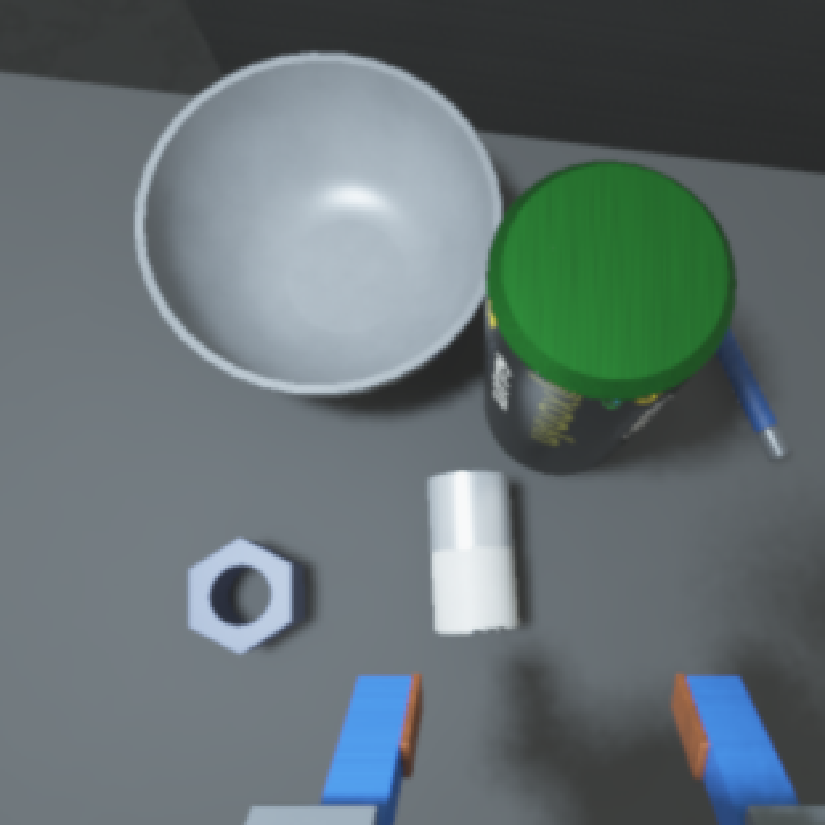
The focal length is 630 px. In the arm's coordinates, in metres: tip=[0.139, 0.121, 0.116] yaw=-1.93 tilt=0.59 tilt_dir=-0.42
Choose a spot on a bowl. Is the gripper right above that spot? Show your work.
Bowl: at (317, 224)
Spot straight below the gripper: (520, 646)
Error right in the image: about -0.091 m
Error up in the image: about 0.186 m
Image right, in the arm's axes = (cos(yaw), sin(yaw)) = (cos(-1.93), sin(-1.93)) = (-0.352, -0.936)
Image up, in the arm's axes = (-sin(yaw), cos(yaw)) = (0.936, -0.352)
Move = error right * image right + error up * image up = -0.091 * (-0.352, -0.936) + 0.186 * (0.936, -0.352) = (0.206, 0.020) m
New position = tip + move = (0.139, 0.121) + (0.206, 0.020) = (0.345, 0.141) m
Length of the move = sqrt(0.206^2 + 0.020^2) = 0.207 m
Lined up (within 0.02 m)? 0.207 >= 0.02, so no
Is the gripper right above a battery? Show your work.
Battery: at (473, 553)
Spot straight below the gripper: (520, 646)
Error right in the image: about -0.019 m
Error up in the image: about 0.038 m
Image right, in the arm's axes = (cos(yaw), sin(yaw)) = (cos(-1.93), sin(-1.93)) = (-0.352, -0.936)
Image up, in the arm's axes = (-sin(yaw), cos(yaw)) = (0.936, -0.352)
Move = error right * image right + error up * image up = -0.019 * (-0.352, -0.936) + 0.038 * (0.936, -0.352) = (0.042, 0.004) m
New position = tip + move = (0.139, 0.121) + (0.042, 0.004) = (0.181, 0.125) m
Length of the move = sqrt(0.042^2 + 0.004^2) = 0.042 m
Lined up (within 0.02 m)? 0.042 >= 0.02, so no
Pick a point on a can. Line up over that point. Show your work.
Can: at (598, 311)
Spot straight below the gripper: (520, 646)
Error right in the image: about 0.013 m
Error up in the image: about 0.094 m
Image right, in the arm's axes = (cos(yaw), sin(yaw)) = (cos(-1.93), sin(-1.93)) = (-0.352, -0.936)
Image up, in the arm's axes = (-sin(yaw), cos(yaw)) = (0.936, -0.352)
Move = error right * image right + error up * image up = 0.013 * (-0.352, -0.936) + 0.094 * (0.936, -0.352) = (0.083, -0.045) m
New position = tip + move = (0.139, 0.121) + (0.083, -0.045) = (0.222, 0.076) m
Length of the move = sqrt(0.083^2 + (-0.045)^2) = 0.094 m
Already lined up (within 0.02 m)? 0.094 >= 0.02, so no
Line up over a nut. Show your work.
Nut: at (218, 600)
Spot straight below the gripper: (520, 646)
Error right in the image: about -0.122 m
Error up in the image: about 0.018 m
Image right, in the arm's axes = (cos(yaw), sin(yaw)) = (cos(-1.93), sin(-1.93)) = (-0.352, -0.936)
Image up, in the arm's axes = (-sin(yaw), cos(yaw)) = (0.936, -0.352)
Move = error right * image right + error up * image up = -0.122 * (-0.352, -0.936) + 0.018 * (0.936, -0.352) = (0.060, 0.108) m
New position = tip + move = (0.139, 0.121) + (0.060, 0.108) = (0.199, 0.229) m
Length of the move = sqrt(0.060^2 + 0.108^2) = 0.124 m
Already lined up (within 0.02 m)? 0.124 >= 0.02, so no
